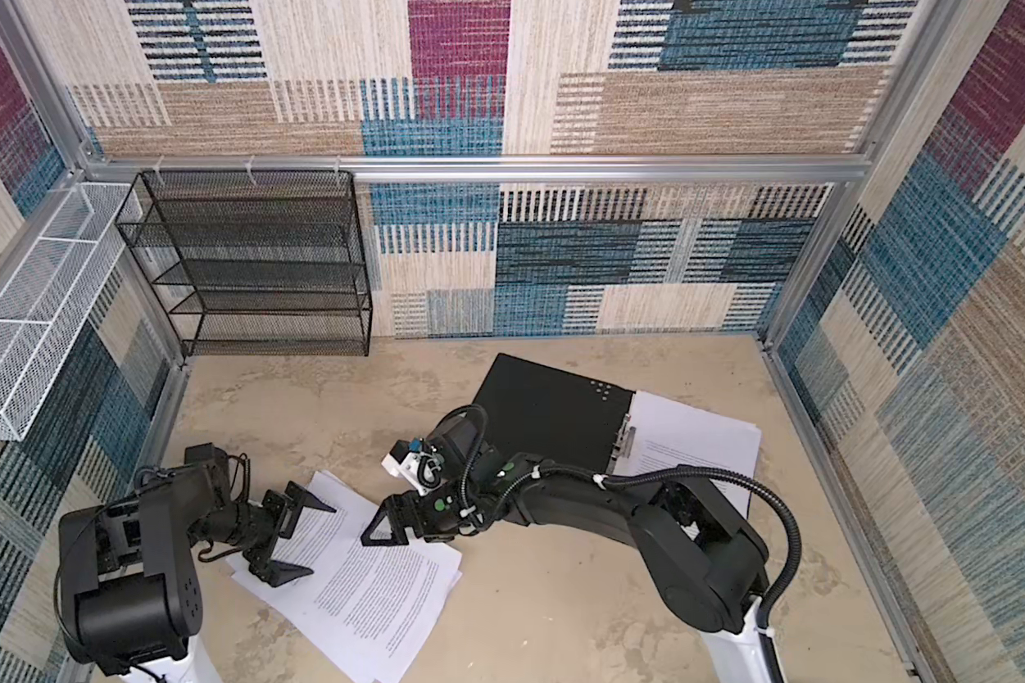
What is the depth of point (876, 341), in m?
0.974
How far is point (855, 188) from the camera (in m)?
0.983
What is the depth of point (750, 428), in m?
1.094
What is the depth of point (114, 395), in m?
1.057
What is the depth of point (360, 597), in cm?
90.8
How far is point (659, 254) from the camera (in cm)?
113.6
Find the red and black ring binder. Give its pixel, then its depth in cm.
(566, 418), 111.4 cm
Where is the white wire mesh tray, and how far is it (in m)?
(90, 229), 0.916 m
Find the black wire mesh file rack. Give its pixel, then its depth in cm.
(247, 263), 112.9 cm
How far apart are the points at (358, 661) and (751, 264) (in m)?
0.965
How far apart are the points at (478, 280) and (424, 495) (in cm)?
49.5
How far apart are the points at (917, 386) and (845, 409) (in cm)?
17.0
